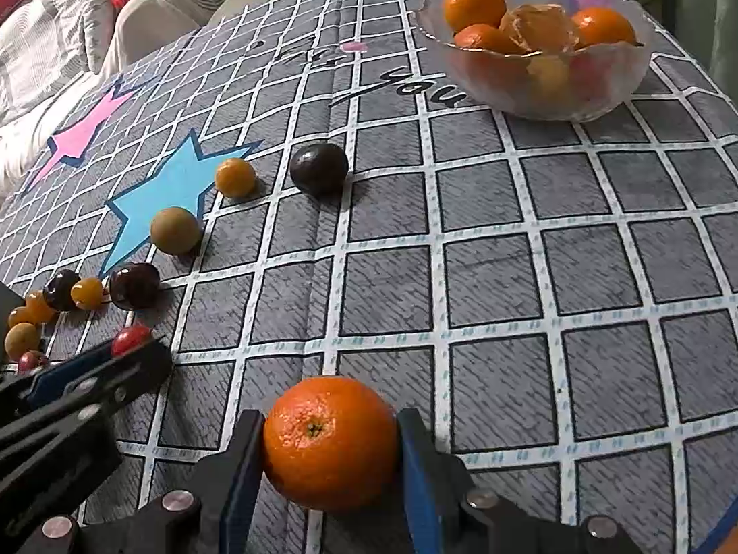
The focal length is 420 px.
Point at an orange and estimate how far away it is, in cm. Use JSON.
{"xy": [328, 430], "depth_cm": 10.0}
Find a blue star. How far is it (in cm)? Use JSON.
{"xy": [182, 178], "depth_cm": 25.3}
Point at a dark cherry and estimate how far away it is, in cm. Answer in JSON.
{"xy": [133, 285], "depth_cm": 18.9}
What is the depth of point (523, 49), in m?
0.149
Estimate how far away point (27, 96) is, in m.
1.368
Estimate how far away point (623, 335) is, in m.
0.114
